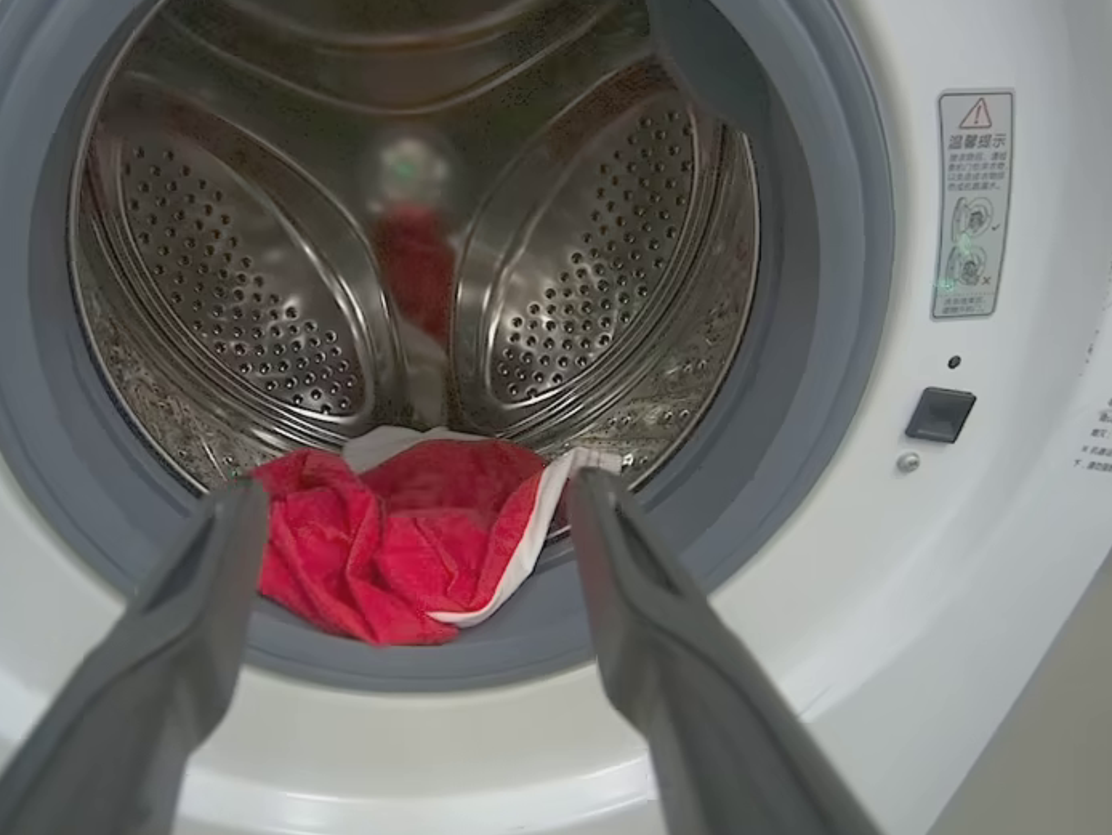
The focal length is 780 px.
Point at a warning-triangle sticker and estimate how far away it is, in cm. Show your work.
Location: (973, 199)
Edges: (967, 318), (978, 92)
Size in the image = sqrt((978 - 967)^2 + (318 - 92)^2) = 226 px
Physical size: about 8.1 cm
Depth = focal length * physical size / size in the image = 780 * 8.1 / 226 = 28.0 cm
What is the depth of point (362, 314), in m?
0.653
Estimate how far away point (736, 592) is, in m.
0.345
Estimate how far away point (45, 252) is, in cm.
27.1
